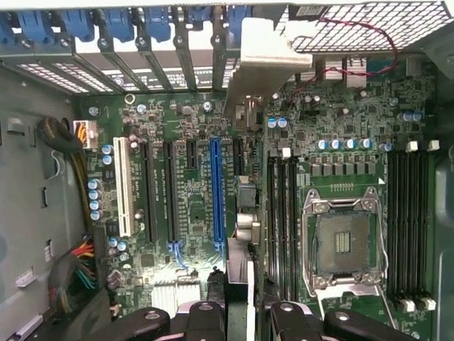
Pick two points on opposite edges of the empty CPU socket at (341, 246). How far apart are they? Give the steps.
Actual size ≈ 8.7 cm
Endpoints: (338, 197), (345, 290)
Size in the image = sqrt((345 - 338)^2 + (290 - 197)^2) = 93 px
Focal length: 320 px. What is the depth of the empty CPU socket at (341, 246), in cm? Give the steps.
Distance = focal length * actual size / size in the image = 320 * 8.7 / 93 = 29.9 cm
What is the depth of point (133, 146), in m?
0.270
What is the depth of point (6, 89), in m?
0.185
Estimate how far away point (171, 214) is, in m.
0.284
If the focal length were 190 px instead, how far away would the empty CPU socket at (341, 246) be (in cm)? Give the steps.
Distance = focal length * actual size / size in the image = 190 * 8.7 / 93 = 17.8 cm
